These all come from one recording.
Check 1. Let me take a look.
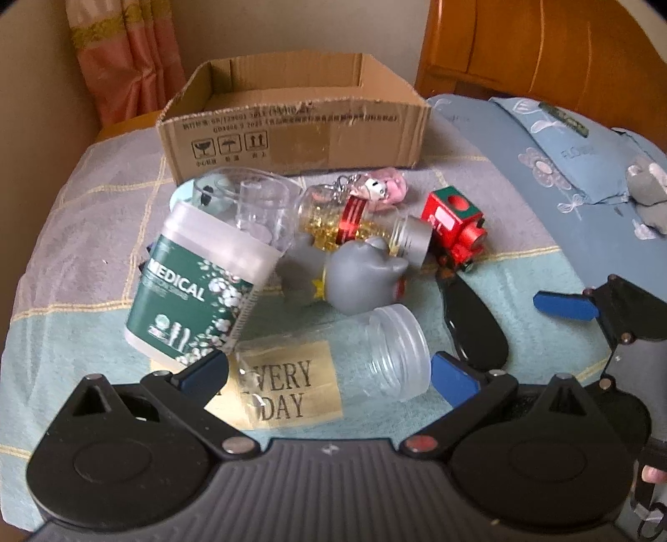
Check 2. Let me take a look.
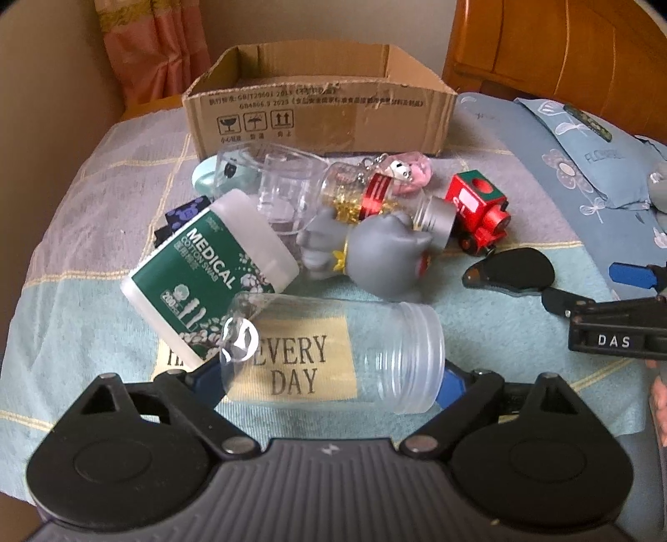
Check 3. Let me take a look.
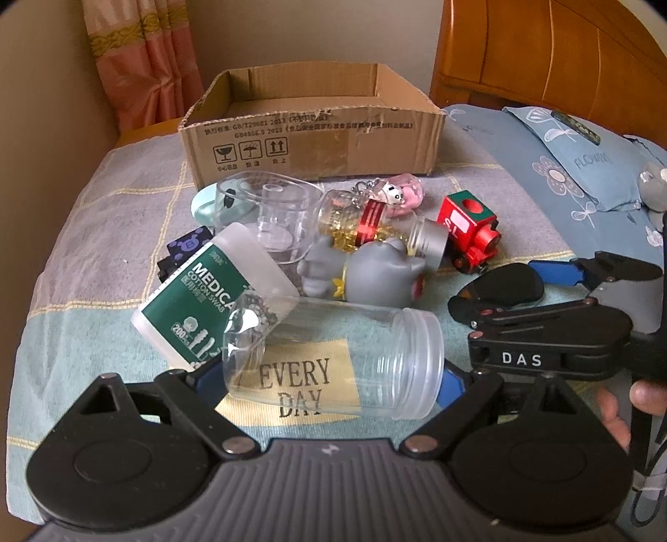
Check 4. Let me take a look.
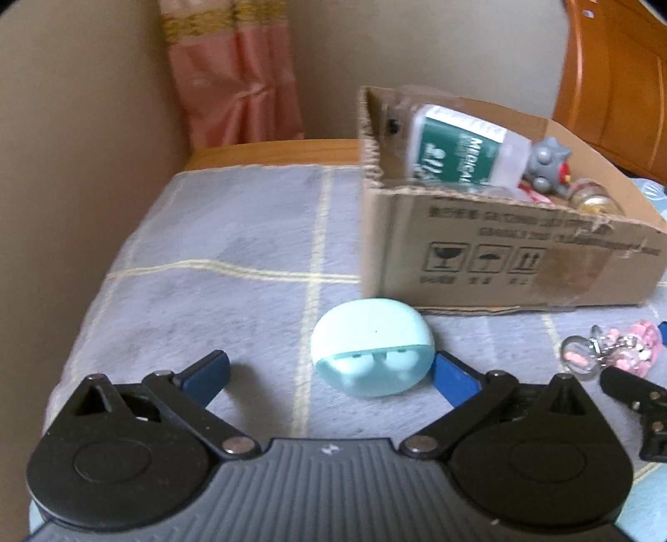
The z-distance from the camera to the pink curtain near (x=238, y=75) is 45 centimetres.
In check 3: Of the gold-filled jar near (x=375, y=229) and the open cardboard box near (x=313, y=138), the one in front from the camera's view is the gold-filled jar.
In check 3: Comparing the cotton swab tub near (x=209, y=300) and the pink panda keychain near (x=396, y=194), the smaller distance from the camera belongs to the cotton swab tub.
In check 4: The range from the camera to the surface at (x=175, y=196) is 26 centimetres.
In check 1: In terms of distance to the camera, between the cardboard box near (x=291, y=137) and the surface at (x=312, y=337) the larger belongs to the cardboard box near (x=291, y=137).
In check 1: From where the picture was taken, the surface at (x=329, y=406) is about 17 centimetres away.
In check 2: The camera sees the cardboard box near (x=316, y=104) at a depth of 24 centimetres.
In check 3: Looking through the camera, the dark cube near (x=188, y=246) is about 21 centimetres away.
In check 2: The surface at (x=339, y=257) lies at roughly 18 centimetres from the camera.
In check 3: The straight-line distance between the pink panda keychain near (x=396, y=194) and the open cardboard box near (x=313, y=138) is 9 centimetres.
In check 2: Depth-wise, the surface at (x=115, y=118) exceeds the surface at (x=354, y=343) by 45 centimetres.
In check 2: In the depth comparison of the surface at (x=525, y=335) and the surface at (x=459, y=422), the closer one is the surface at (x=459, y=422).
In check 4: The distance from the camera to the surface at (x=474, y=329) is 17 centimetres.
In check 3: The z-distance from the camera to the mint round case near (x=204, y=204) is 25 centimetres.
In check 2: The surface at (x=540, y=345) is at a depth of 18 centimetres.
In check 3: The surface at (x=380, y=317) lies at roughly 13 centimetres from the camera.
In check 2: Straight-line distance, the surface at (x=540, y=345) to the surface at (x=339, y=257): 16 centimetres.
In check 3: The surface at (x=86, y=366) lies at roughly 17 centimetres from the camera.
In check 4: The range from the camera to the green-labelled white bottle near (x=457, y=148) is 19 centimetres.
